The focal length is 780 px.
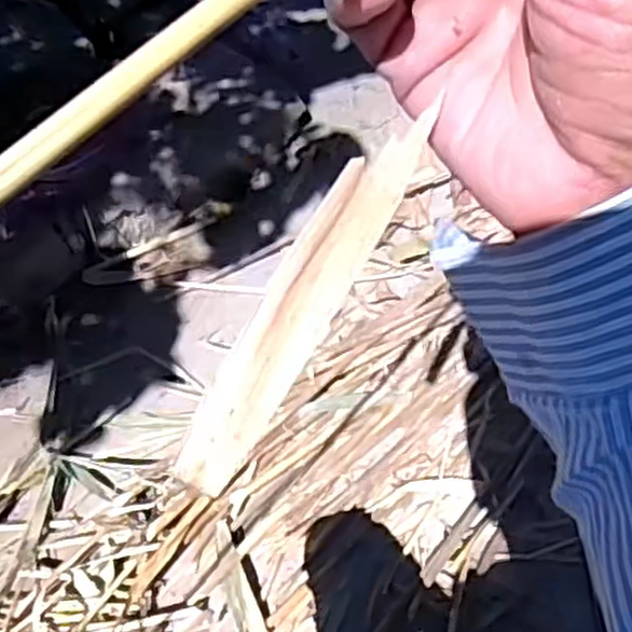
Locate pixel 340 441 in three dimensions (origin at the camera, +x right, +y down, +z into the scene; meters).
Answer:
(0.033, 0.170, 1.047)

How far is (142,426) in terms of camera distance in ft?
3.685

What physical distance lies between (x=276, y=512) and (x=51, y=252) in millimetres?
589

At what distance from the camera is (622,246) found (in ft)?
0.677

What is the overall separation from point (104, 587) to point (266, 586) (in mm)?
199

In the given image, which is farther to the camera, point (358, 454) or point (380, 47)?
point (358, 454)

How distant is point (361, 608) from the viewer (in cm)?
91.5

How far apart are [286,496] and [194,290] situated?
42.9cm

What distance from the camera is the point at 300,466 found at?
1.039 metres

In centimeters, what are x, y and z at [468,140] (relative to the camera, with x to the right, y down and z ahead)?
(4.2, -4.8, 21.7)

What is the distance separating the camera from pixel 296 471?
1.035 m

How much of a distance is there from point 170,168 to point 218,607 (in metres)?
0.771

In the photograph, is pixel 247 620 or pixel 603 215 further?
pixel 247 620

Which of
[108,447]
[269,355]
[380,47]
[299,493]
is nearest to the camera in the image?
[269,355]

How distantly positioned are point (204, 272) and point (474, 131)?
1129 millimetres

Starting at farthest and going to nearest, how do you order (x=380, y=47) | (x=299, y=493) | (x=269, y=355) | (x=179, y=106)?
(x=179, y=106) → (x=299, y=493) → (x=380, y=47) → (x=269, y=355)

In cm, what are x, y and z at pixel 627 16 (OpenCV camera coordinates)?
(6.8, -6.5, 17.4)

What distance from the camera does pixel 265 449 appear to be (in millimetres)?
1045

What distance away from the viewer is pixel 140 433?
111.7cm

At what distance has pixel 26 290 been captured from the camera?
1264 millimetres

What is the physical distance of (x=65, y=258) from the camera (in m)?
1.288

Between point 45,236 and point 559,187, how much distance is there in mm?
1177

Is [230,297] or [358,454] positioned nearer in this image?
[358,454]
